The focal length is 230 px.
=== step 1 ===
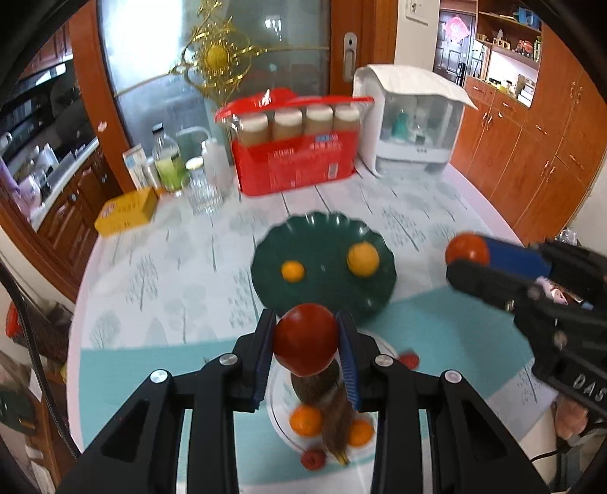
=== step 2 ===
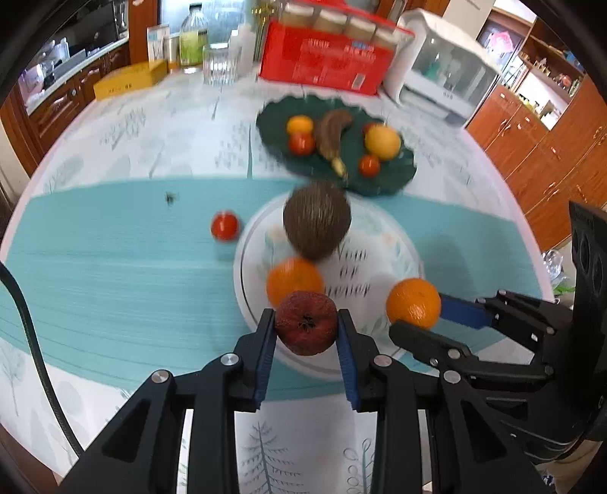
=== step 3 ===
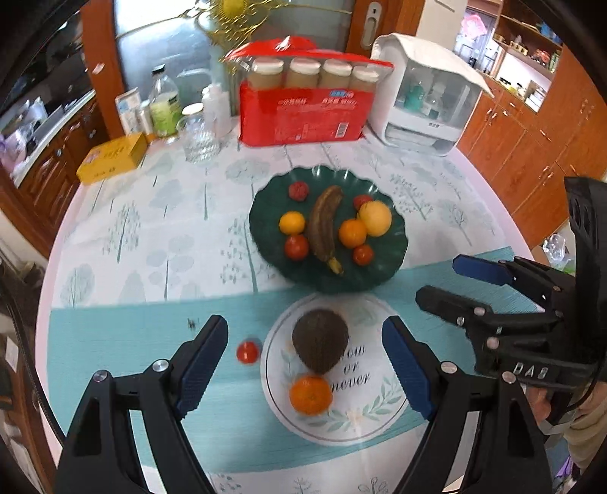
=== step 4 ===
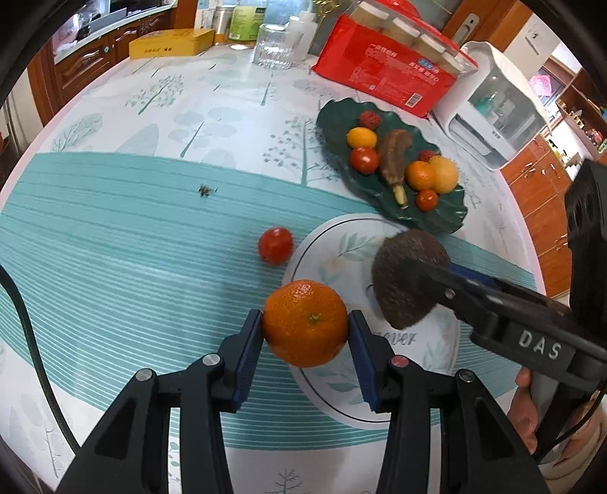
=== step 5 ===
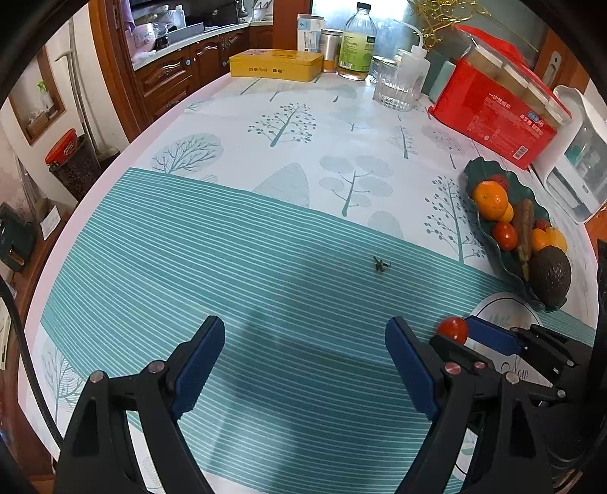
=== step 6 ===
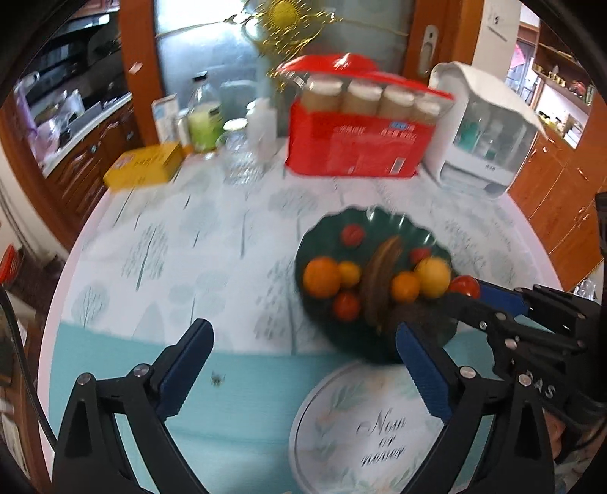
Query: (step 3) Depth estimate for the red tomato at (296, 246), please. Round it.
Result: 12 inches.
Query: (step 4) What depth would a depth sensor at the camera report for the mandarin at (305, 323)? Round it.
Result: 4 inches.
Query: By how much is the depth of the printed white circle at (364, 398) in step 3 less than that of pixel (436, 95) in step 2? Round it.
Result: 6 inches.
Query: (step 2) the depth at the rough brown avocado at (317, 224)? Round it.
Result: 7 inches.
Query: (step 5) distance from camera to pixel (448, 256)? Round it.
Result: 8 inches.
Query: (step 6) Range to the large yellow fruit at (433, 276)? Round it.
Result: 10 inches.
